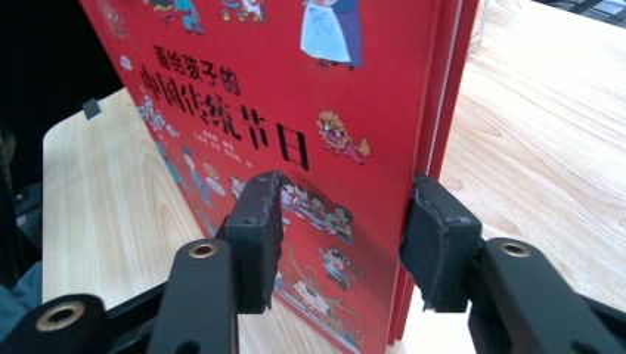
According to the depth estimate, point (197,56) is 105 millimeters from the camera.
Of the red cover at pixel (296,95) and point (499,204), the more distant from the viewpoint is point (499,204).
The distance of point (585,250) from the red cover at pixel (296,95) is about 233 millimeters.
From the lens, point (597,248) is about 208 millimeters away.
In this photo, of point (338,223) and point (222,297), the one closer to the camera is point (222,297).
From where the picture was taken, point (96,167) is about 378 millimeters away.
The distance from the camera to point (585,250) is 209 millimeters.
